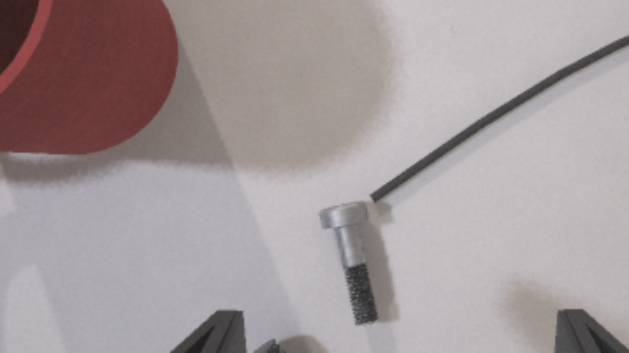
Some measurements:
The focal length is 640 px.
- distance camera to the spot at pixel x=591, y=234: 26 centimetres.
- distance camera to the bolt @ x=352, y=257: 25 centimetres.
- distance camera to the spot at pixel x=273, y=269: 27 centimetres.
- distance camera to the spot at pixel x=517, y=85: 26 centimetres.
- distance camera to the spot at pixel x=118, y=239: 27 centimetres.
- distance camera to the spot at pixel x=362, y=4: 27 centimetres.
